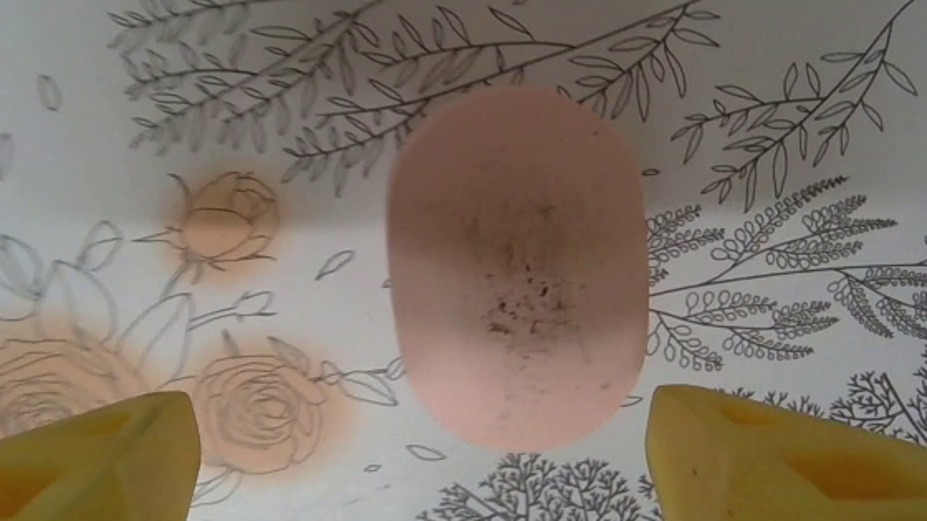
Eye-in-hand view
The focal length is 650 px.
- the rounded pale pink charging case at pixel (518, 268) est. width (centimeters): 3.9
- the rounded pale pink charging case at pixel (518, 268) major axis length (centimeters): 5.8
